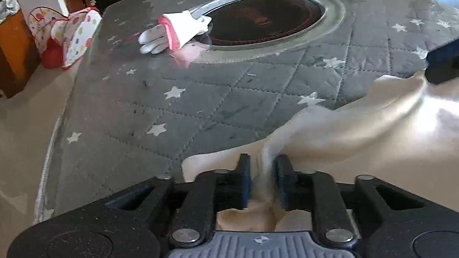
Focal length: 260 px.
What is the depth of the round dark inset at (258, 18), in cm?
45.3
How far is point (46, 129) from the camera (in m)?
1.447
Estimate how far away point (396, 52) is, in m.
0.290
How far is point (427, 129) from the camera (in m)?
0.180
